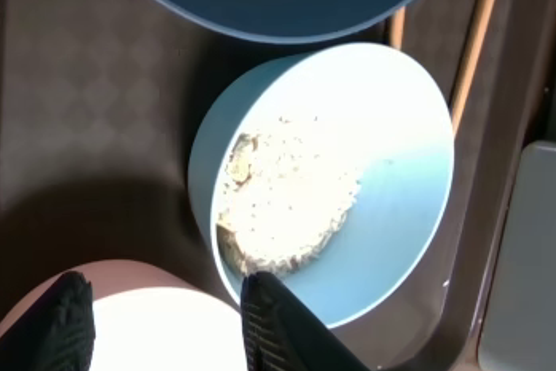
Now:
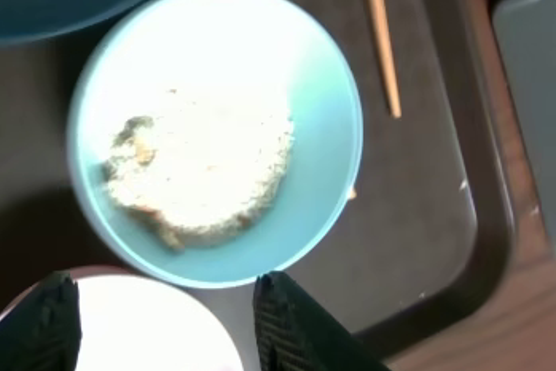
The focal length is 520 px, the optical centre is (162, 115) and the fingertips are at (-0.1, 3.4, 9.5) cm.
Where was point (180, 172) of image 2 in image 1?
[265, 203]
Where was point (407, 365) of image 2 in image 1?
out of view
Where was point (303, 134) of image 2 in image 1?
[371, 202]
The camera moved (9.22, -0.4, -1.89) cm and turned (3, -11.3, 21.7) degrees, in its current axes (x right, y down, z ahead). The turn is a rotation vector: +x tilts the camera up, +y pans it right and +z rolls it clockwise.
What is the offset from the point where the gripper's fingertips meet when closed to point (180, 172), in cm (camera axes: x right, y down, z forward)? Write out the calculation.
Match in image 1: (265, 203)
Lens distortion: small
Without the rotation = (265, 203) rotated by (-3, 11.3, -21.7) degrees = (410, 169)
Disparity in x = 410 - 180 = 230 px
Pixels from centre = 410 - 162 = 248 px
Depth = (focal length · move right - pixels from centre · move ahead) / disparity = (520 · 9.22 - 248 · (-1.89)) / 230 = (4794.4 - (-468.72)) / 230 = 5263.12 / 230 = 22.9 cm
Right of the camera = (x - centre x) · depth / focal length = (180 - 162) · 22.9 / 520 = 0.8 cm
Down from the camera = (y - centre y) · depth / focal length = (172 - 115) · 22.9 / 520 = 2.5 cm
Offset = (right, down, depth) - fingertips = (0.8, 2.5, 22.9) - (-0.1, 3.4, 9.5) = (0.9, -0.9, 13.4) cm
Is that point where the fingertips would close? no
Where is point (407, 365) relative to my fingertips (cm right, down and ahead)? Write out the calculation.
Match in image 1: out of view, so can't triangulate
Estimated depth ≈ 28.9 cm
Right of the camera ≈ 13.8 cm
Down from the camera ≈ 14.1 cm
Offset = (right, down, depth) - fingertips = (13.8, 14.1, 28.9) - (-0.1, 3.4, 9.5) = (13.9, 10.7, 19.4) cm
Is that point where the fingertips would close? no
